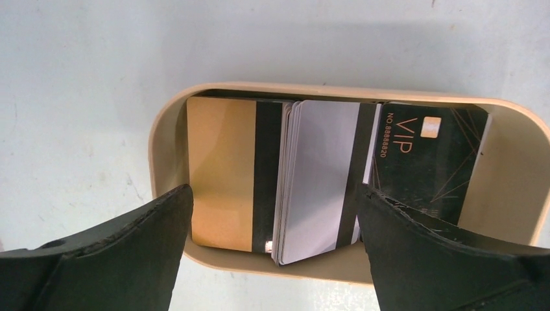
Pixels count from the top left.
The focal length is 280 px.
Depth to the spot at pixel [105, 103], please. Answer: 182mm.
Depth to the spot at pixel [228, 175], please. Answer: 146mm.
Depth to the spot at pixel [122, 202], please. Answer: 203mm.
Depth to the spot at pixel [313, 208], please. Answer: 147mm.
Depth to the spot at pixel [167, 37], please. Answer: 165mm.
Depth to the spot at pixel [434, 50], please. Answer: 150mm.
